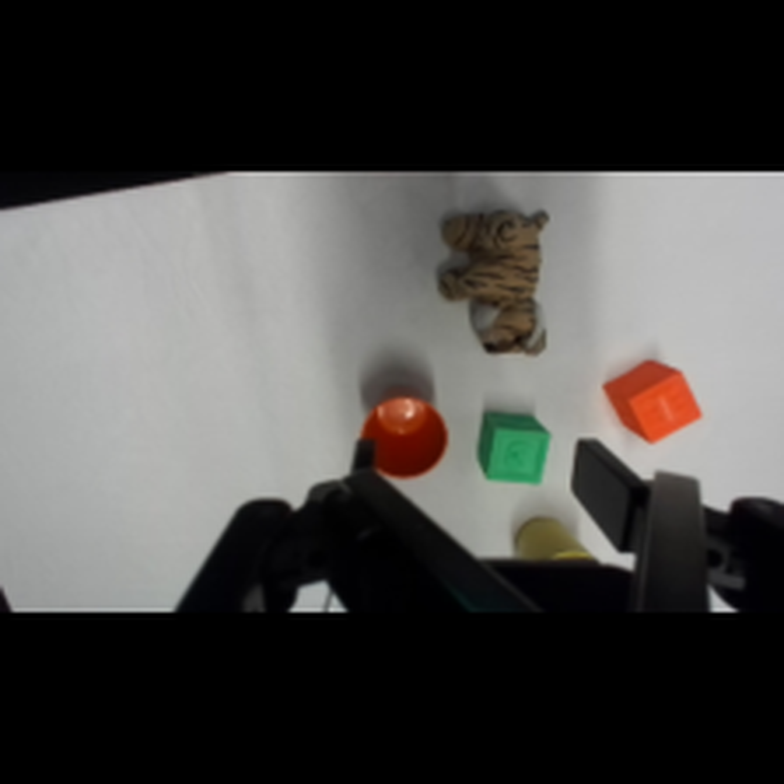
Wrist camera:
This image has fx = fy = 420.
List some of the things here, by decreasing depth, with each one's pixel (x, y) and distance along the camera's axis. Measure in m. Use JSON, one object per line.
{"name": "yellow cup", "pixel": [540, 540], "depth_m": 0.457}
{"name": "orange cup", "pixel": [411, 435], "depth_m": 0.451}
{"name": "green block", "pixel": [512, 449], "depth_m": 0.421}
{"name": "orange block", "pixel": [656, 400], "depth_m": 0.407}
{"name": "tiger figurine", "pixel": [502, 274], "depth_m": 0.375}

